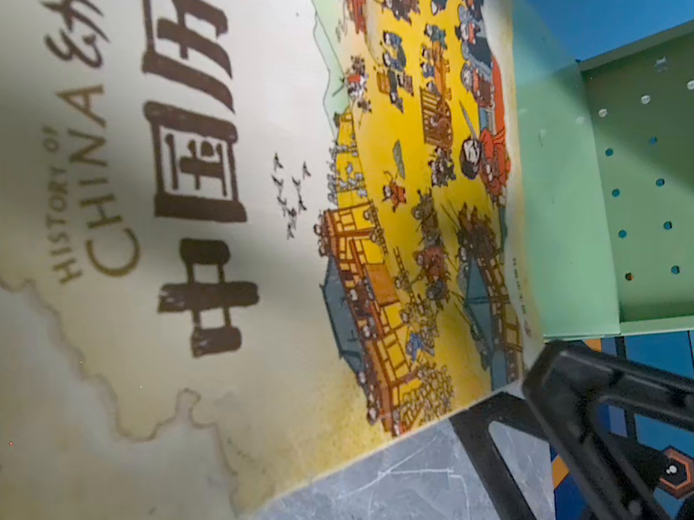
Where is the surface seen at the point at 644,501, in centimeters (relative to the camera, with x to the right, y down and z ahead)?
(6.3, 4.8, 11.8)

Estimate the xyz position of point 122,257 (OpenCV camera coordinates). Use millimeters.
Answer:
(-35, 0, 87)

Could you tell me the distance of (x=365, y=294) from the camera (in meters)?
0.143

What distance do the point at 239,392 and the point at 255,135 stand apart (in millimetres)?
50

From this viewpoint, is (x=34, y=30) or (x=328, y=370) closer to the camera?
(x=34, y=30)

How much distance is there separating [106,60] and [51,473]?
0.059m

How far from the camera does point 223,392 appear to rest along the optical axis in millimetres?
100

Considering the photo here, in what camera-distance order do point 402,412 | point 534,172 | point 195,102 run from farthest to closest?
point 534,172, point 402,412, point 195,102

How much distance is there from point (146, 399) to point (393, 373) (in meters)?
0.075

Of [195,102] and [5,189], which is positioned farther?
[195,102]

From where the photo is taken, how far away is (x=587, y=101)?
1.354 feet

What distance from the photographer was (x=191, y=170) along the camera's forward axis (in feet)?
0.332

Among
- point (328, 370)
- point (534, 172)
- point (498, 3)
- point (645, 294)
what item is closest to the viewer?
point (328, 370)

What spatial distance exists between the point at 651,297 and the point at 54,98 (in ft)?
1.270

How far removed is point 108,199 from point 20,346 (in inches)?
0.95

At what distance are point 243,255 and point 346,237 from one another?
3.6 centimetres

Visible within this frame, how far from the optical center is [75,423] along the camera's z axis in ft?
0.252

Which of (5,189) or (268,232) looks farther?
(268,232)

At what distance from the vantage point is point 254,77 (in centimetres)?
12.0

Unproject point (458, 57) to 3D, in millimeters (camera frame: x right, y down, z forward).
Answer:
(42, -72, 207)

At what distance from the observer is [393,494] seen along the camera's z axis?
368 millimetres

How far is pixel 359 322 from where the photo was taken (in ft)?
0.455

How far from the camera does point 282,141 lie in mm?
125
